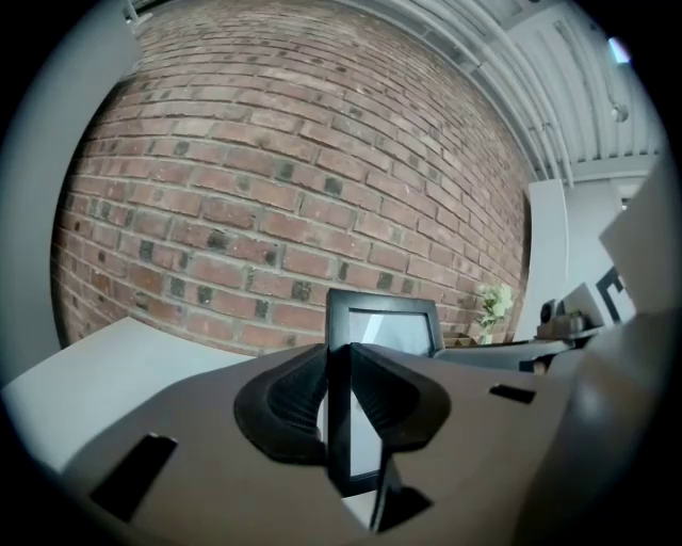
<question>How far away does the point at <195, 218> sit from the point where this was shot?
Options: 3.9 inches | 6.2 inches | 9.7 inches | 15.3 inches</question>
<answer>9.7 inches</answer>
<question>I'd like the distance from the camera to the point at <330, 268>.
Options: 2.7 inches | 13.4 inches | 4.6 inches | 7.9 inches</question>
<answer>13.4 inches</answer>
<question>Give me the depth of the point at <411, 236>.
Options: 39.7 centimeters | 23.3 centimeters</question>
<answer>39.7 centimeters</answer>
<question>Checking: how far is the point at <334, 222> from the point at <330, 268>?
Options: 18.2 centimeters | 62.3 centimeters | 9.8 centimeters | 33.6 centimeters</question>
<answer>9.8 centimeters</answer>
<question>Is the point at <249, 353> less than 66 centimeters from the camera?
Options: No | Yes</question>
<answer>Yes</answer>
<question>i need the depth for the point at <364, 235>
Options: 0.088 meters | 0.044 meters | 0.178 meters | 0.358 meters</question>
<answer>0.358 meters</answer>
